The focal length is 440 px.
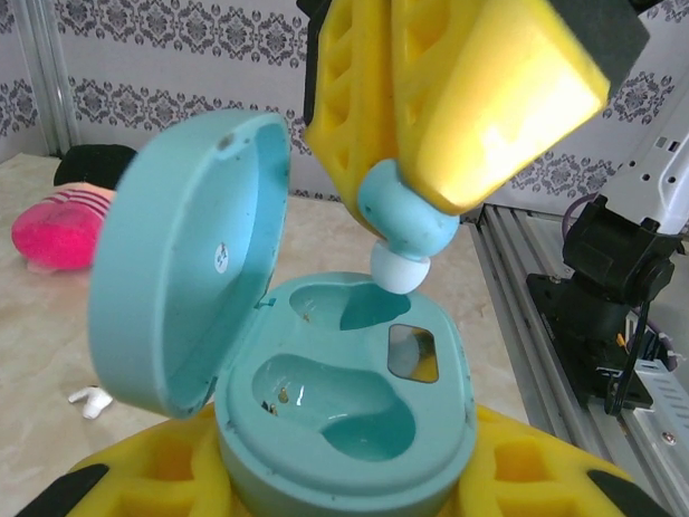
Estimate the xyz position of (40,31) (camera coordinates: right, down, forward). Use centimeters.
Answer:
(-45.4, -33.9, 65.0)

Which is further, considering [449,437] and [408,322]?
[408,322]

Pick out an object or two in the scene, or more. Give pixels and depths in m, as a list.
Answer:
- white earbud [94,402]: 0.323 m
- held blue earbud [408,219]: 0.080 m

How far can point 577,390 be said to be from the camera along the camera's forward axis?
407 millimetres

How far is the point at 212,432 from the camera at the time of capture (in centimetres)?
7.1

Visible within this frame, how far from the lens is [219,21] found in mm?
638

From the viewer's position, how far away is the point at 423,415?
63 mm

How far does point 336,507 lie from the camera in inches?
2.02

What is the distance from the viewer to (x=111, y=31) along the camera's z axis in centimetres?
65.8

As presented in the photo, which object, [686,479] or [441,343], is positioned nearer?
[441,343]

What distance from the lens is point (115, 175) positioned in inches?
19.67

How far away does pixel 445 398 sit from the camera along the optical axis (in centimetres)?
6.7

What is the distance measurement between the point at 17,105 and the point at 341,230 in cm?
53.0

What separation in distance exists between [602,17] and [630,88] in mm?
693

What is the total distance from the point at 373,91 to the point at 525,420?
0.359m

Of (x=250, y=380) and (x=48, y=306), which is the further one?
(x=48, y=306)

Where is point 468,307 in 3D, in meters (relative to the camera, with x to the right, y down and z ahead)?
(0.141, 0.056, 0.499)

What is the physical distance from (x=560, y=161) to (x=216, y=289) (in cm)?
73.4
